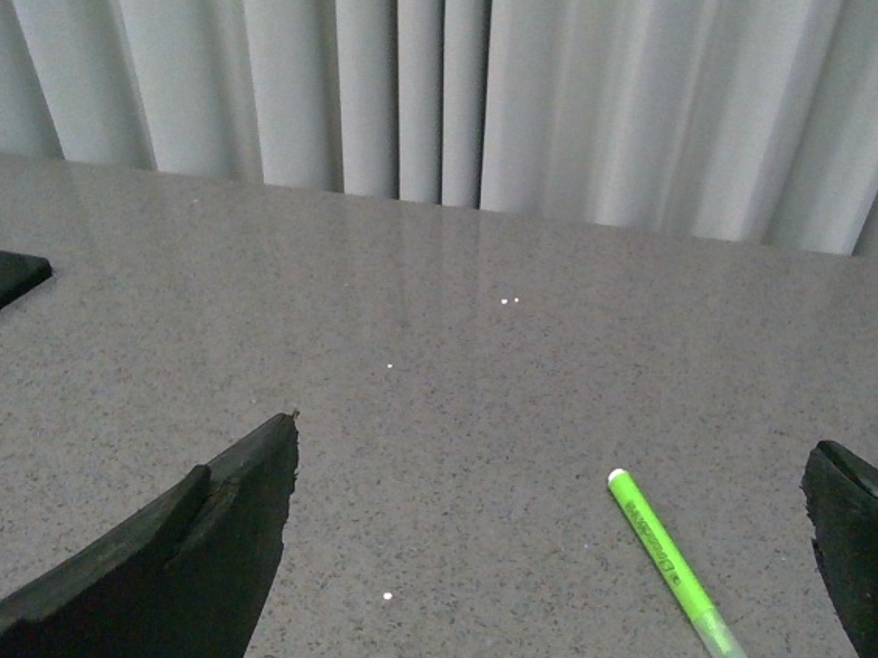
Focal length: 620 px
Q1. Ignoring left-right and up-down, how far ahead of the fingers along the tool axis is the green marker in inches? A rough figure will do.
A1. 5

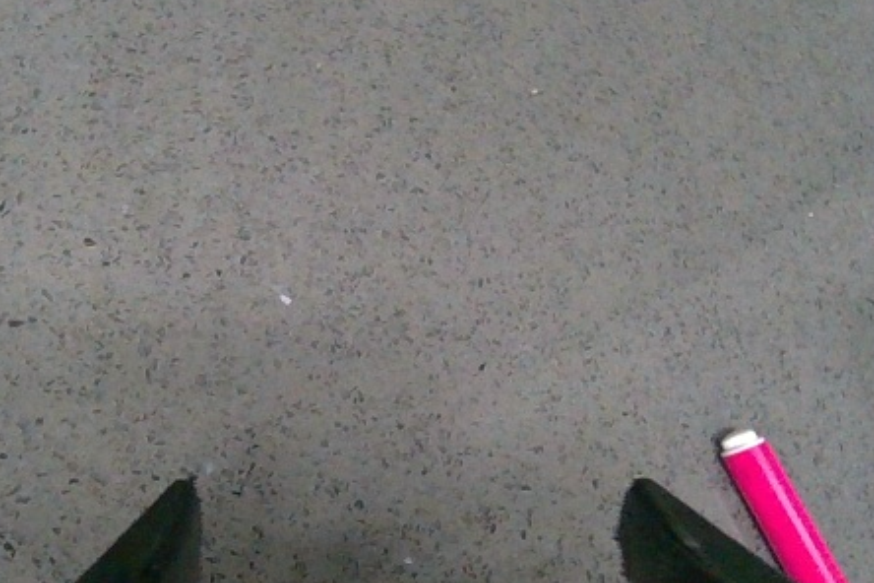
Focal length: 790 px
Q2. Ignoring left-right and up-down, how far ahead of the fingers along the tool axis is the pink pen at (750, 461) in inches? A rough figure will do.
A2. 5

